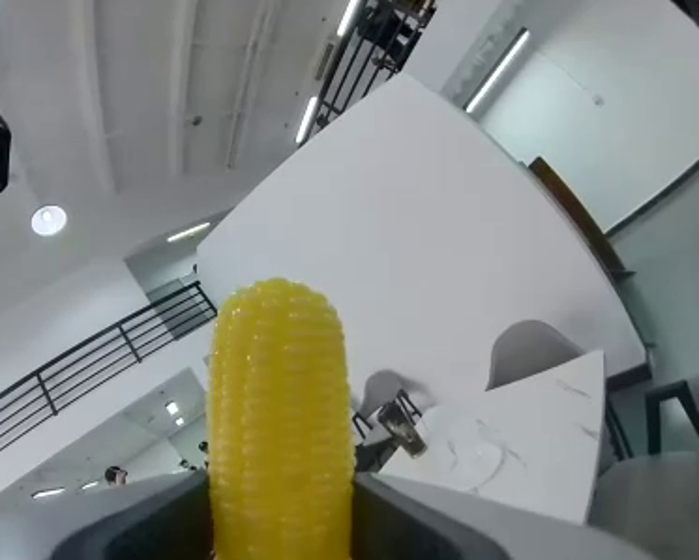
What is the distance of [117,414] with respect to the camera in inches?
109.28

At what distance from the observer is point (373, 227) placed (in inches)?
77.31

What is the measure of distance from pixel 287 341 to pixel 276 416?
0.90 inches

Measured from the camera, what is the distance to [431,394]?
7.115 ft

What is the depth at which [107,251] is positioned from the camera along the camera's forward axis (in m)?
3.984

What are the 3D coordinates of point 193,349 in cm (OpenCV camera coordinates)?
(-231.0, 99.0, 372.9)

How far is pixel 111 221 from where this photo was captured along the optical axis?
4.278m

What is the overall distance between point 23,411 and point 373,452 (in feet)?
15.812

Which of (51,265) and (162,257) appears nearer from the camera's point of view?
(51,265)

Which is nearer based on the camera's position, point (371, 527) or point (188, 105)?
point (371, 527)

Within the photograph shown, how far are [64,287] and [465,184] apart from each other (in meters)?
5.548

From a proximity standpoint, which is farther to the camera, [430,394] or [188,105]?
[188,105]

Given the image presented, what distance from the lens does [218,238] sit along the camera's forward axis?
131.55 inches

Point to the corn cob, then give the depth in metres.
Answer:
[274, 484], 0.063 metres

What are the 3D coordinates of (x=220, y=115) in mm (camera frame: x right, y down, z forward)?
(-2432, -3503, 5230)

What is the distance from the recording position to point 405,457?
845 mm

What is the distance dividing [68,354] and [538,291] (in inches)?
212.07

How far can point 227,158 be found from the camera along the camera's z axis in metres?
6.244
